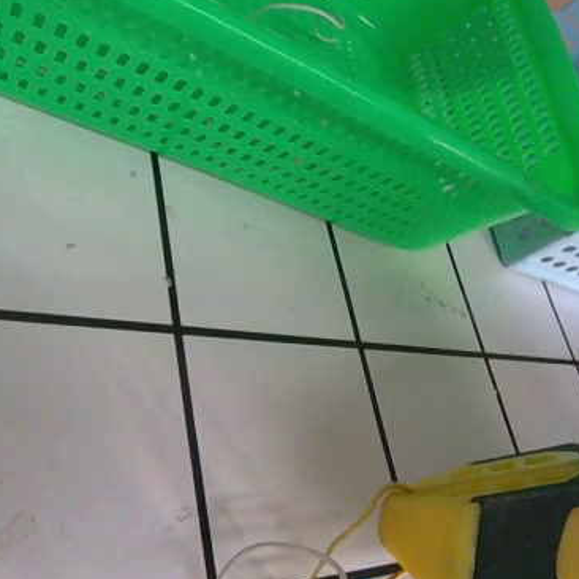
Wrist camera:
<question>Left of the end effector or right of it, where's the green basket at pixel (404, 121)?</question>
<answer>right</answer>
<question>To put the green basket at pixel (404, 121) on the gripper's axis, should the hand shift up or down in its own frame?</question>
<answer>up</answer>
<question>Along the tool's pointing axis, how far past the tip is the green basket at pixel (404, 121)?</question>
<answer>6.0 inches</answer>
